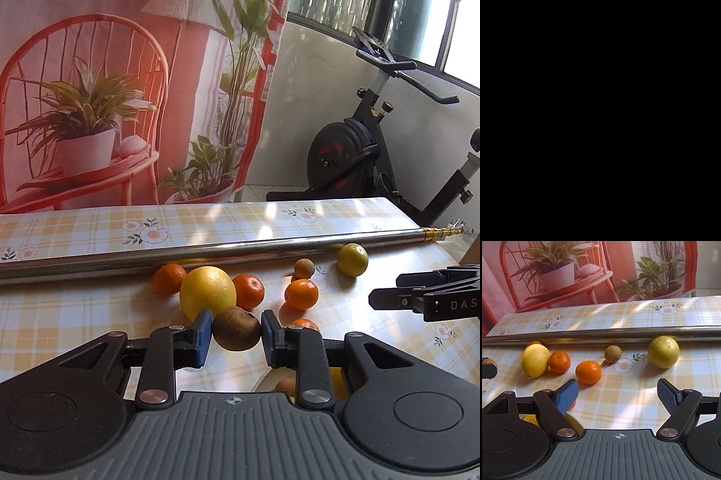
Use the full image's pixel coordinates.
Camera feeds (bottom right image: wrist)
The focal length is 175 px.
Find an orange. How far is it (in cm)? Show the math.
Pixel: (588, 372)
Opposite edges: (587, 360), (589, 385)
Size in pixels = sqrt((589 - 587)^2 + (385 - 360)^2) = 25 px
Actual size ≈ 3.7 cm
Depth = focal length * actual size / size in pixels = 175 * 3.7 / 25 = 25.9 cm
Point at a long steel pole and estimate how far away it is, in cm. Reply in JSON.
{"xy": [630, 334], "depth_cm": 29.1}
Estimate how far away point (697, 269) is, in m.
1.154
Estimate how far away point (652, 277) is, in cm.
78.2
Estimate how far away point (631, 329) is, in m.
0.293
